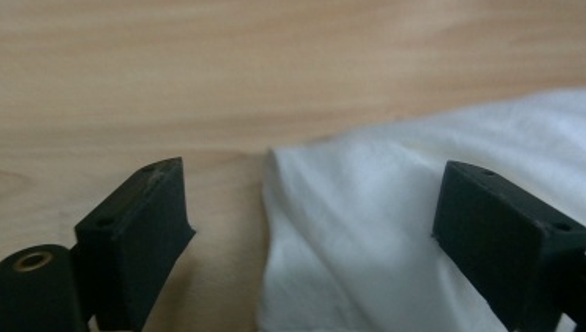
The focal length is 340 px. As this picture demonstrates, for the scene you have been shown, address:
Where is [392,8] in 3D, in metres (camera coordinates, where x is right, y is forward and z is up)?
(0.053, 0.185, 0.085)

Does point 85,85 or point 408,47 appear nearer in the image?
point 85,85

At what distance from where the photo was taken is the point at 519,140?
0.498 feet

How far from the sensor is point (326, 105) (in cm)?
14.5

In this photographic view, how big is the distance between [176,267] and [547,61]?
0.717ft

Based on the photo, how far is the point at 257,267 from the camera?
0.357ft

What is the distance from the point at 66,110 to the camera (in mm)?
119

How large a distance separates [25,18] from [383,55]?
0.513ft

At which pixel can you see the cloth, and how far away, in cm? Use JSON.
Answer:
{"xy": [372, 216], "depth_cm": 10.2}

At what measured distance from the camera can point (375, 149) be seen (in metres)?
0.122

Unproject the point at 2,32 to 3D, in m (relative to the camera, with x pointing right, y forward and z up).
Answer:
(-0.115, 0.130, 0.053)

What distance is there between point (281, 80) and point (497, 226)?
98 millimetres

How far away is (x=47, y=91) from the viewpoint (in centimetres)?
12.1

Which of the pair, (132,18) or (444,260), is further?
(132,18)

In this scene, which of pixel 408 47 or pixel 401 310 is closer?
pixel 401 310

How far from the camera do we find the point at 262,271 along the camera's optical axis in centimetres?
10.8

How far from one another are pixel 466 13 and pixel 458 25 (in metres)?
0.015

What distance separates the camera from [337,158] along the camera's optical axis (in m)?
0.112
